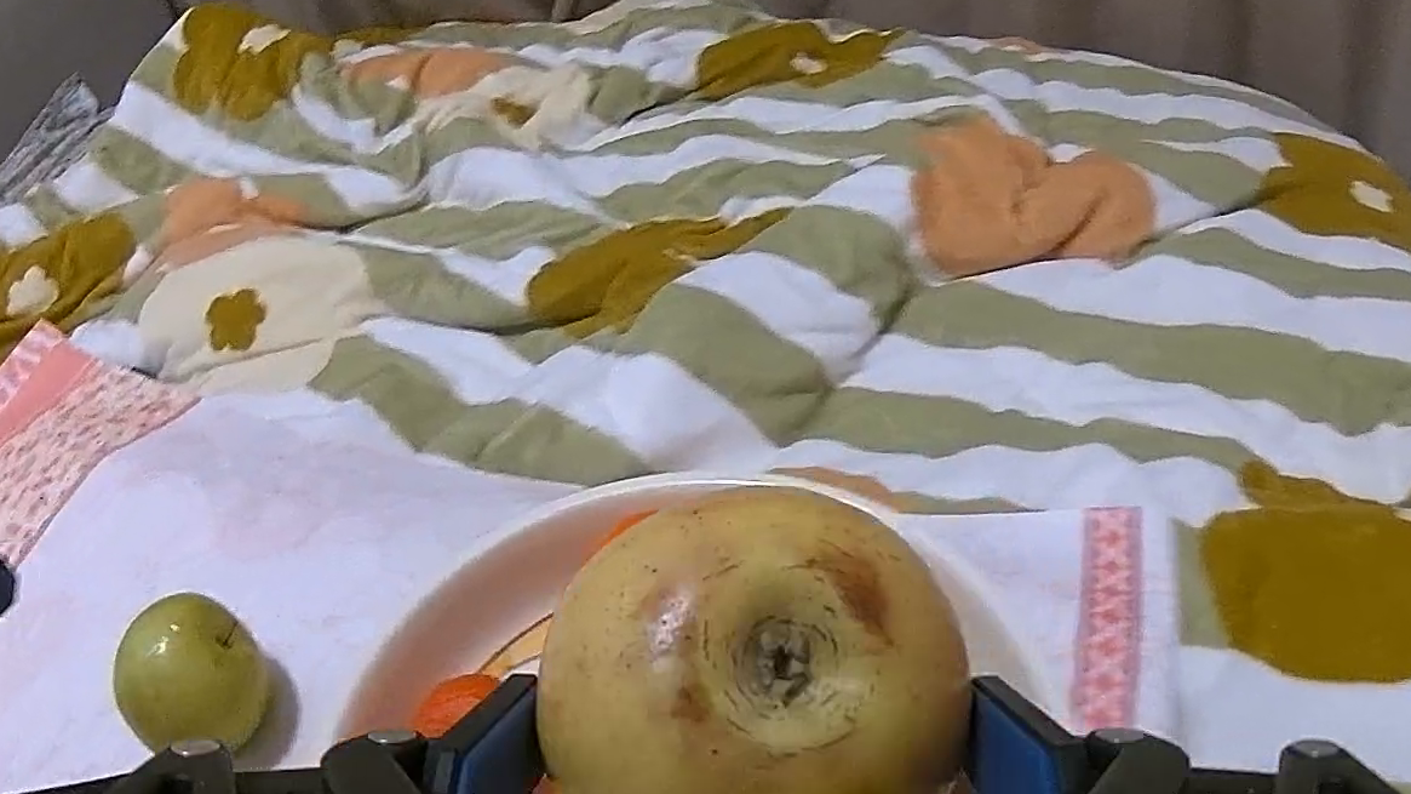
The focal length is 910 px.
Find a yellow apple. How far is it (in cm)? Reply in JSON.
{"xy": [752, 712], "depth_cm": 10.7}
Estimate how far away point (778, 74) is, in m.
1.003
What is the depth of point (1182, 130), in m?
0.828
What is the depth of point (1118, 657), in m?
0.252
